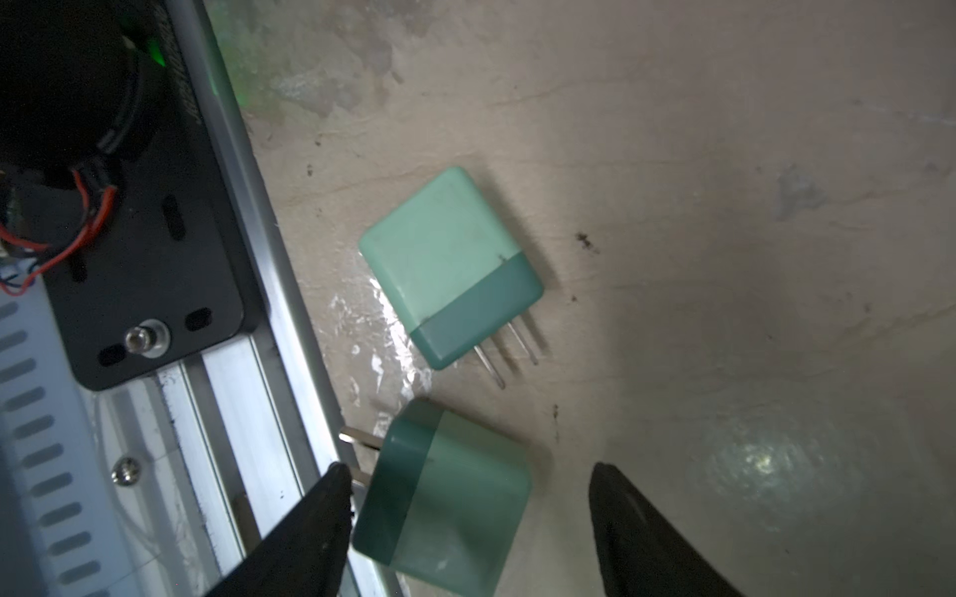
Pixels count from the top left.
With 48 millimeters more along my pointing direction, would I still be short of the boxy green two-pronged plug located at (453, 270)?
no
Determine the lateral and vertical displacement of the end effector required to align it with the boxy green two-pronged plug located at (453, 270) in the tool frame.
6 millimeters to the left / 51 millimeters up
